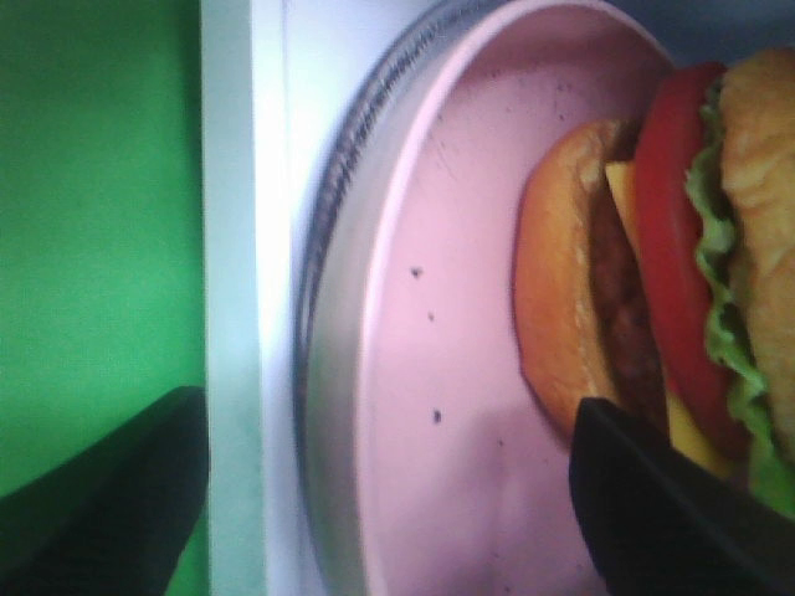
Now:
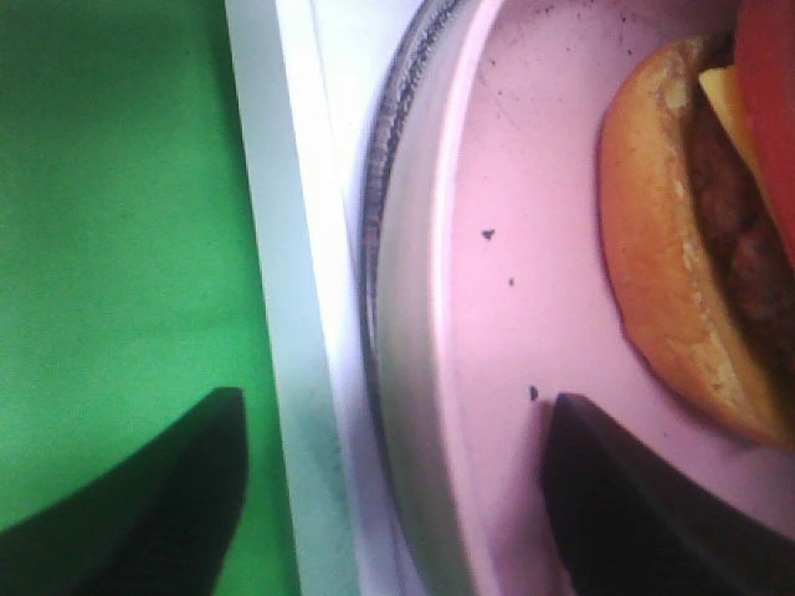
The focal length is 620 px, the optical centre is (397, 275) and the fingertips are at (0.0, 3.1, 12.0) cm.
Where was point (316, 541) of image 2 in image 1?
[229, 531]
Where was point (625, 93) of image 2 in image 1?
[549, 162]
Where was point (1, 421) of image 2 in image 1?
out of view
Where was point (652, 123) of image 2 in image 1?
[566, 194]
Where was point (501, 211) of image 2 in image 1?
[431, 253]
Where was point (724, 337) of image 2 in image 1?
[600, 386]
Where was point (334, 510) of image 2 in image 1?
[250, 505]
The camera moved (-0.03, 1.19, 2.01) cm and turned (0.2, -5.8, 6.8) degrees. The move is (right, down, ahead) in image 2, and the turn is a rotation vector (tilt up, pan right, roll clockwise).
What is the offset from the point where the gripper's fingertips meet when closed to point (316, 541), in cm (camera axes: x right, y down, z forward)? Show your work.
In image 1: (229, 531)
Lens distortion: small
With the camera's turn undone = (229, 531) rotated by (-0.2, 5.8, -6.8) degrees = (325, 543)
Disparity in x = 325 - 316 = 9 px, too small to triangulate
Estimated depth: about 11.2 cm
Right of the camera = (x - centre x) * depth / focal length = (316 - 397) * 11.2 / 620 = -1.5 cm
Down from the camera = (y - centre y) * depth / focal length = (541 - 275) * 11.2 / 620 = 4.8 cm
Offset = (right, down, depth) - fingertips = (-1.5, 4.8, 11.2) - (0.0, 3.1, 12.0) = (-1.5, 1.7, -0.8) cm
Between the fingers? maybe
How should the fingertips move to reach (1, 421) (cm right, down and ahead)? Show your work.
In image 1: out of view, so can't triangulate
Estimated depth: about 12.1 cm
Right of the camera = (x - centre x) * depth / focal length = (1 - 397) * 12.1 / 620 = -7.7 cm
Down from the camera = (y - centre y) * depth / focal length = (421 - 275) * 12.1 / 620 = 2.8 cm
Offset = (right, down, depth) - fingertips = (-7.7, 2.8, 12.1) - (0.0, 3.1, 12.0) = (-7.7, -0.3, 0.1) cm
Between the fingers? no
